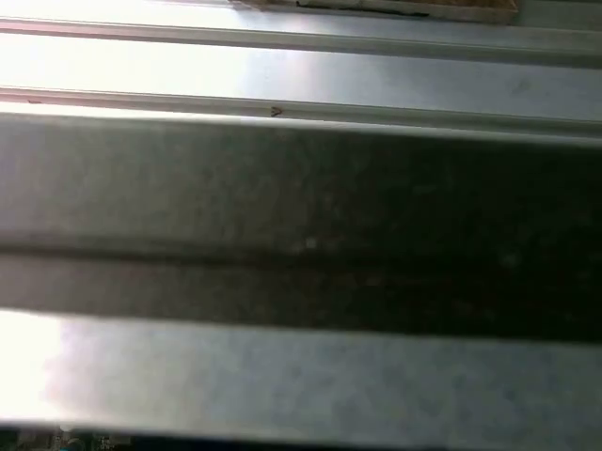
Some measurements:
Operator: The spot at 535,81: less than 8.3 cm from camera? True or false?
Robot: False
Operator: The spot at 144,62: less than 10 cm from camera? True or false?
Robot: False
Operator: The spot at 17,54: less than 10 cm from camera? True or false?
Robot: False
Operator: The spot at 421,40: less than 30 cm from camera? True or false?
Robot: True
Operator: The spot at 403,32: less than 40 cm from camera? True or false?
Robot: True
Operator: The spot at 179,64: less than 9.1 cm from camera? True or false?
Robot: False
